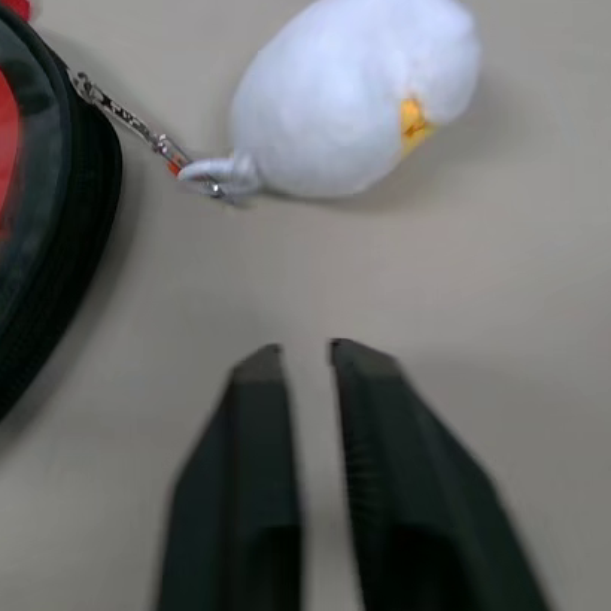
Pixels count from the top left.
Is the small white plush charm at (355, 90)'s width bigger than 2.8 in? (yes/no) No
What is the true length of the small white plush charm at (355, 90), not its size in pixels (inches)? 2.9 in
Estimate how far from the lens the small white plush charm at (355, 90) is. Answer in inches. 5.2 in
